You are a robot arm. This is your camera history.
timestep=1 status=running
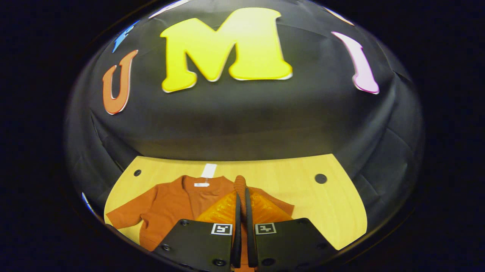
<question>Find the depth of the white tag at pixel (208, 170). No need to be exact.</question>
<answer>Approx. 19 inches</answer>
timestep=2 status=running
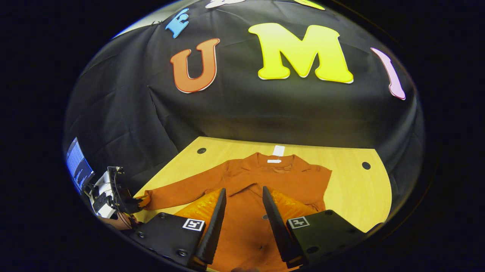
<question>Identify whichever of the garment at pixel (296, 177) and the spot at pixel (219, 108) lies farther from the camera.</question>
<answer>The spot at pixel (219, 108)</answer>
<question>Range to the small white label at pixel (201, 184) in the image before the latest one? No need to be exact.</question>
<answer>Approx. 16 inches</answer>
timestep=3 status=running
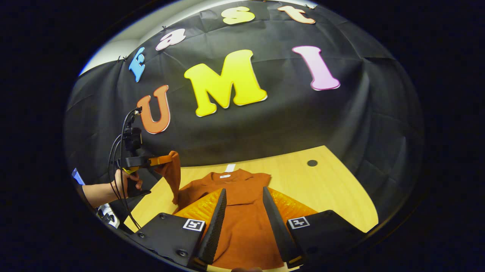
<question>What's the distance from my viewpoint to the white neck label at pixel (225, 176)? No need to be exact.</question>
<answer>Approx. 24 inches</answer>
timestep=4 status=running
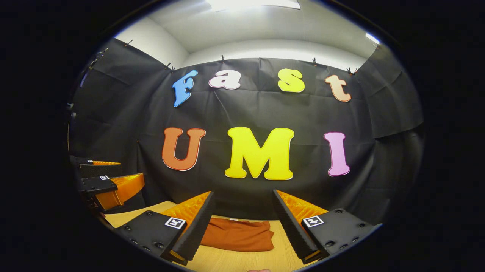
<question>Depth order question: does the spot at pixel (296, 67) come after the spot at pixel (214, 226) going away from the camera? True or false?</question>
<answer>True</answer>
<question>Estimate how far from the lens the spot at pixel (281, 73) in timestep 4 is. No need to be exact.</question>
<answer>Approx. 29 inches</answer>
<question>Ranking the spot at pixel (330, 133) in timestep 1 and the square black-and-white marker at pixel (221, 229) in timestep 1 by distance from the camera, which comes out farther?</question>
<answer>The spot at pixel (330, 133) in timestep 1</answer>
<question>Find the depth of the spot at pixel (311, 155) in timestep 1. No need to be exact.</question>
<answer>Approx. 20 inches</answer>
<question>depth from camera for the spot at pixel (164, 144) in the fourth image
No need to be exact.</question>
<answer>Approx. 27 inches</answer>
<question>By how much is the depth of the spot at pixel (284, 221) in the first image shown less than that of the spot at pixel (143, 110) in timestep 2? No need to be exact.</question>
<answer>21 inches</answer>
